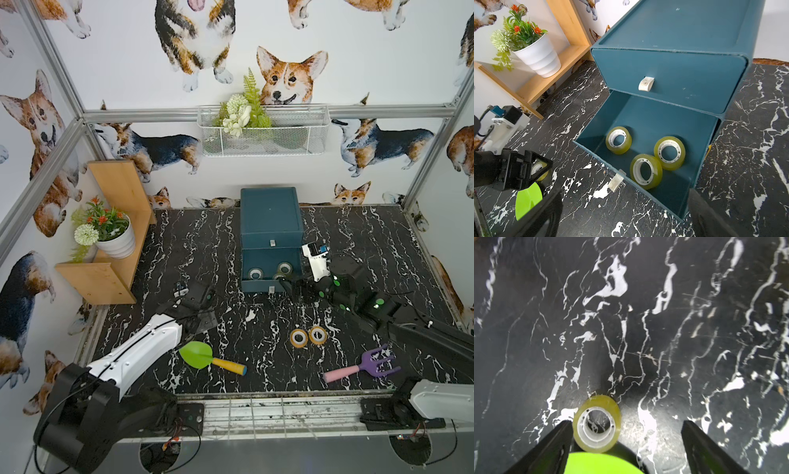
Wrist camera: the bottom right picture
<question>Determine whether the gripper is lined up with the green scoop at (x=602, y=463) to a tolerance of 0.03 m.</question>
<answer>no</answer>
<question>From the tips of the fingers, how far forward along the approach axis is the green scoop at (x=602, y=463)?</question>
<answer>0.3 in</answer>
